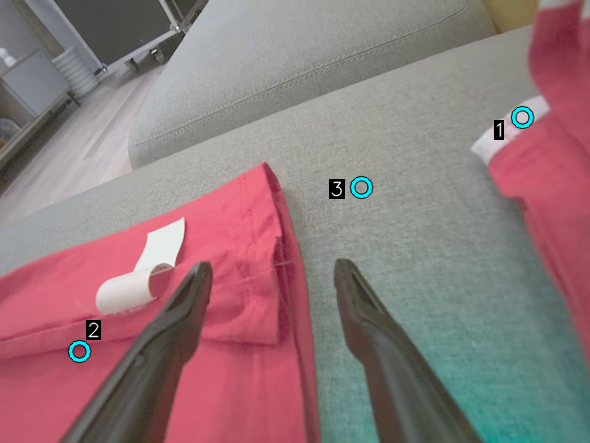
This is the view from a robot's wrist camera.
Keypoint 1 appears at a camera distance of 4.8 inches.
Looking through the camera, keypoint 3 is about 6.1 inches away.
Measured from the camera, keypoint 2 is 5.0 inches away.
